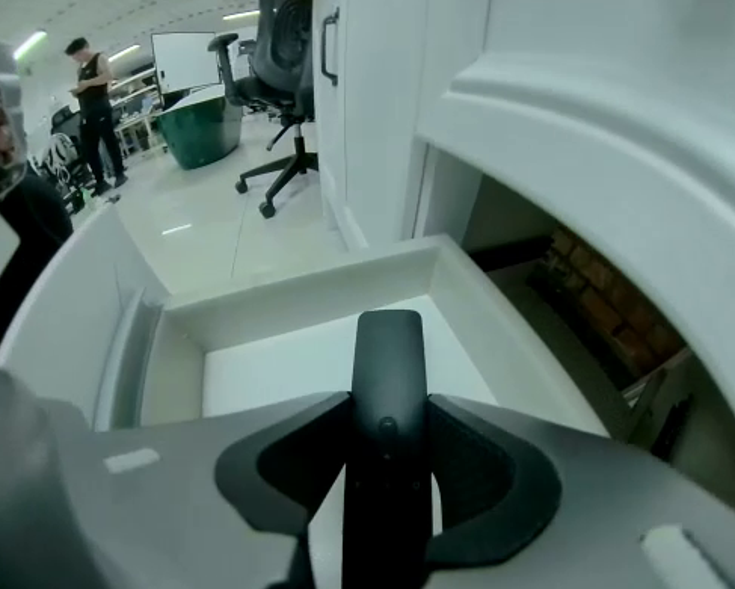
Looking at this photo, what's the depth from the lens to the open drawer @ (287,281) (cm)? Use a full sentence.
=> In this image, the depth of the open drawer @ (287,281) is roughly 15.1 centimetres.
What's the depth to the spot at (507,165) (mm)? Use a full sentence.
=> In this image, the depth of the spot at (507,165) is roughly 71 millimetres.
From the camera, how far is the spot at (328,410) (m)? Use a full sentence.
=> The camera is separated from the spot at (328,410) by 0.082 metres.
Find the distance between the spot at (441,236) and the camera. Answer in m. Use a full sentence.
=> Relative to the camera, the spot at (441,236) sits at a depth of 0.181 metres.
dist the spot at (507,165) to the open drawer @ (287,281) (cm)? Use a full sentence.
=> Taking depth into account, the spot at (507,165) and the open drawer @ (287,281) are 14.1 centimetres apart.
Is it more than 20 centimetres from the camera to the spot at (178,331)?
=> no
